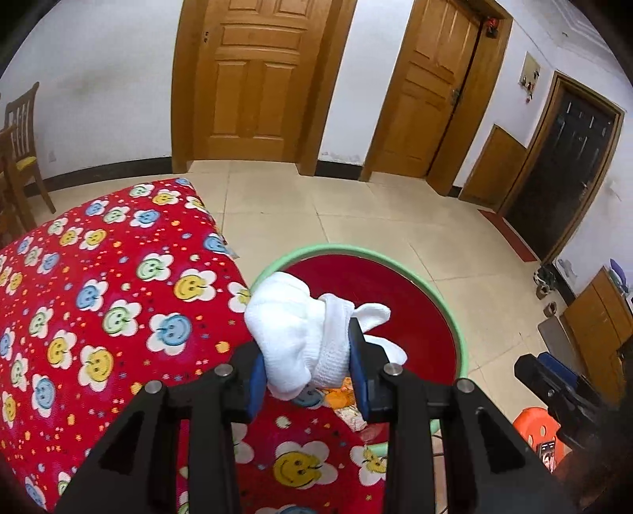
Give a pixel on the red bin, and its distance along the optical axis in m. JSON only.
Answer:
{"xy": [419, 328], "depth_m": 0.292}

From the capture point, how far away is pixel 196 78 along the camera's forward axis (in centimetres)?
109.3

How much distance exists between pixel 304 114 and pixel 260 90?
0.36 meters

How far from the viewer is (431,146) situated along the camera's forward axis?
1.91m

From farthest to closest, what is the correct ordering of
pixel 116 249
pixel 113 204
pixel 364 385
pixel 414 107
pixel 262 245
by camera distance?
1. pixel 414 107
2. pixel 262 245
3. pixel 113 204
4. pixel 116 249
5. pixel 364 385

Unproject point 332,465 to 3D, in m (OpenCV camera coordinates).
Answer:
(0.012, 0.128, 0.112)

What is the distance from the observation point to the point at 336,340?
97 mm

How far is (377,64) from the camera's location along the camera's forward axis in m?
1.10

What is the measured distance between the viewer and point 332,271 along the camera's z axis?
1.025 ft

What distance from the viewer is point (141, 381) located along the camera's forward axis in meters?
0.12

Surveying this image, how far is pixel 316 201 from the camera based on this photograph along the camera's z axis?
1.41 meters

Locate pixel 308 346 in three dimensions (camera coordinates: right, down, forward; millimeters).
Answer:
(-2, 35, 96)

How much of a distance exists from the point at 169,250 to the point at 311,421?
0.20 metres

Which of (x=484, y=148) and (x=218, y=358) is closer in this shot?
(x=218, y=358)

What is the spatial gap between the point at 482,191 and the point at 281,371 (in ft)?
9.18

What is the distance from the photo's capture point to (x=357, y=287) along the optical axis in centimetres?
33.3

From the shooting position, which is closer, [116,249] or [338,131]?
[116,249]

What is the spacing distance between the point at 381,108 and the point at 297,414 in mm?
1717
